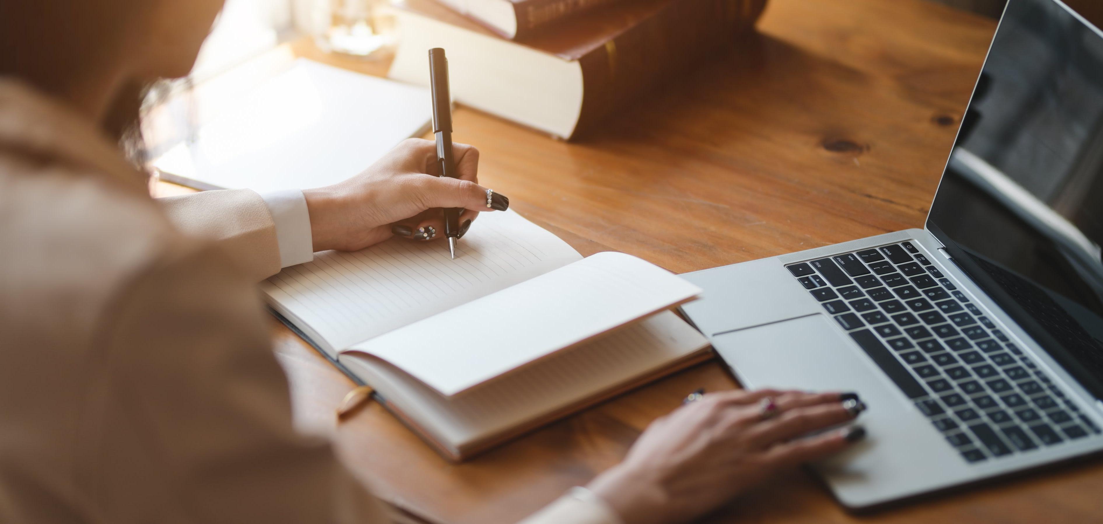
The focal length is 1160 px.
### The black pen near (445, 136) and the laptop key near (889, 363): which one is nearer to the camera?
The laptop key is nearer the lens.

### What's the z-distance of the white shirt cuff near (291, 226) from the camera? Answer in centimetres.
Estimated at 82.0 cm.

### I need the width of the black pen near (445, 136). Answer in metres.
0.012 m or so.

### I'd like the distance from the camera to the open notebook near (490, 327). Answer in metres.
It's roughly 0.721 m from the lens.

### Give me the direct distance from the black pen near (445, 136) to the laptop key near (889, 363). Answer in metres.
Roughly 0.361 m.

